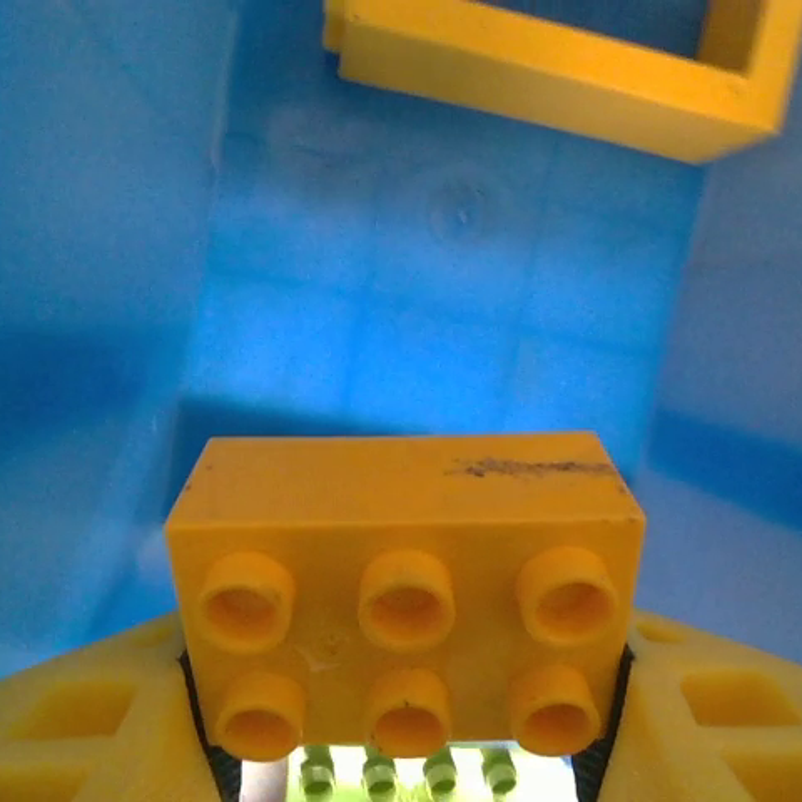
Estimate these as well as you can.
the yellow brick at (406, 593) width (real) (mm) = 47
